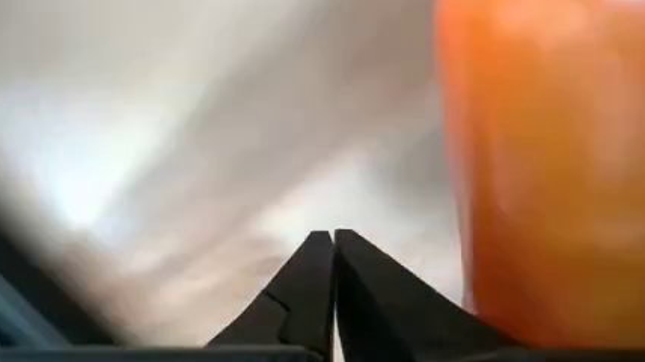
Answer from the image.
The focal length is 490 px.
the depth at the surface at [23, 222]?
~18.4 cm
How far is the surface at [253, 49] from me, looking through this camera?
~11.3 cm
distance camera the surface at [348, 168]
~12.1 cm
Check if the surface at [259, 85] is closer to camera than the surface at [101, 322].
yes
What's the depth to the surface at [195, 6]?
~11.3 cm
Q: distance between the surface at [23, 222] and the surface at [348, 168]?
~14.1 cm
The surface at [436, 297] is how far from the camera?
~7.4 cm
